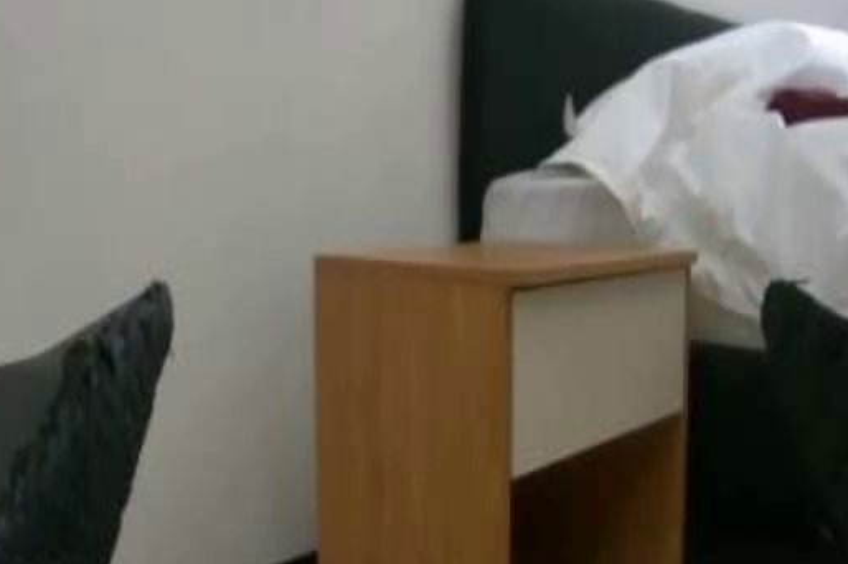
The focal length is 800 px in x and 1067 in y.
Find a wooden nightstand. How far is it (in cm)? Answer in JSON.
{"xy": [502, 381], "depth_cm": 79.2}
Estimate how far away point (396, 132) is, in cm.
135.7
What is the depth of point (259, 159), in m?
1.18
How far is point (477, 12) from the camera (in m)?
1.43
